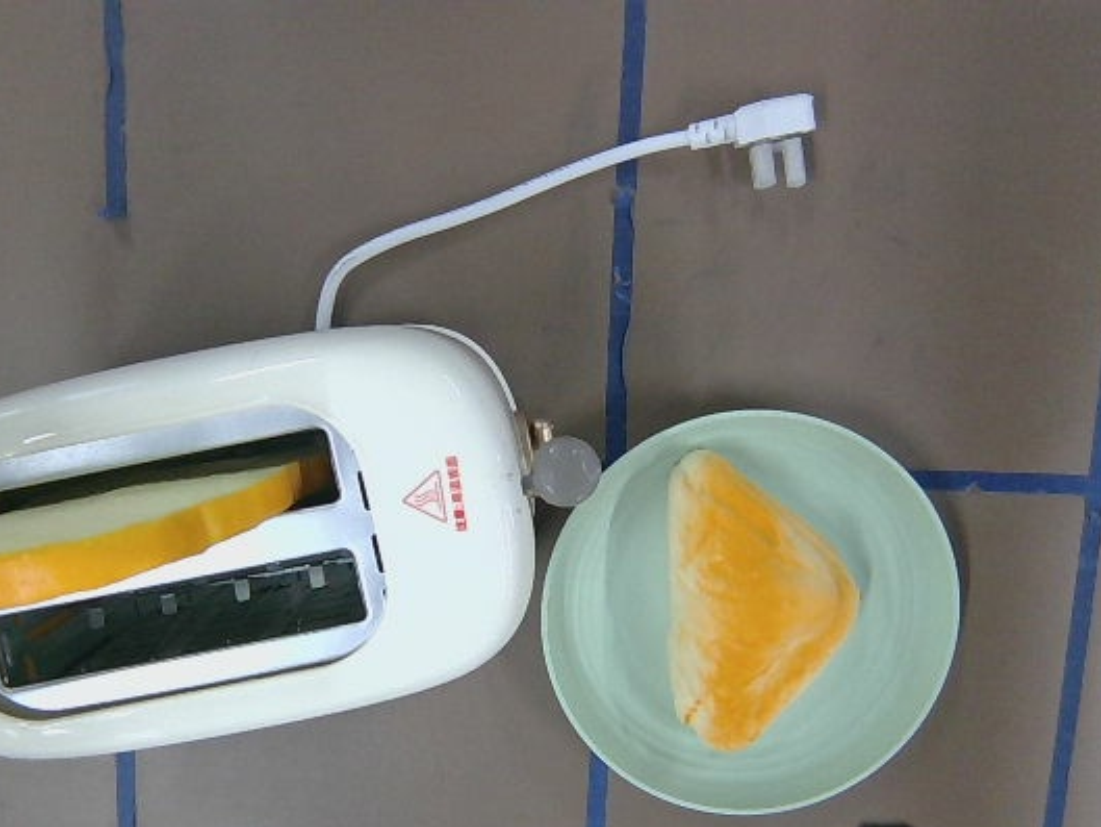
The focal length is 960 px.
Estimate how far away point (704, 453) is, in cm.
45.0
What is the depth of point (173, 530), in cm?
25.9
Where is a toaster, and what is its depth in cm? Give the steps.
Pixel: (377, 592)
Opposite edges: (176, 358), (250, 727)
Apparent size = sqrt((250 - 176)^2 + (727 - 358)^2) = 376 px
Actual size ≈ 12.7 cm
Distance from the camera = focal length * actual size / apparent size = 960 * 12.7 / 376 = 32.4 cm
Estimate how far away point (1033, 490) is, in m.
0.470
